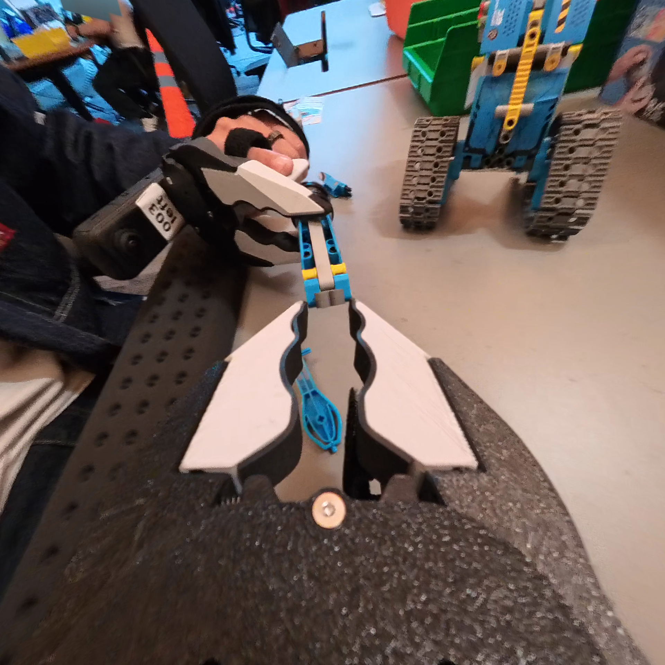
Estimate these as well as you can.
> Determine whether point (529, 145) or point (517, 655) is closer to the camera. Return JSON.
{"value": "point (517, 655)"}
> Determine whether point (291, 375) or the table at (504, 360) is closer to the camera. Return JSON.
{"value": "point (291, 375)"}
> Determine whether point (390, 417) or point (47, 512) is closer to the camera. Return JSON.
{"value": "point (390, 417)"}
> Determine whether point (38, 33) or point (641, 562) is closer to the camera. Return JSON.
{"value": "point (641, 562)"}
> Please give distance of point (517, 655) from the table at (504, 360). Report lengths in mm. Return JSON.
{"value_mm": 194}
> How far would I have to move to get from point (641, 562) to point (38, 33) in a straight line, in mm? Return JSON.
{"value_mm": 3717}
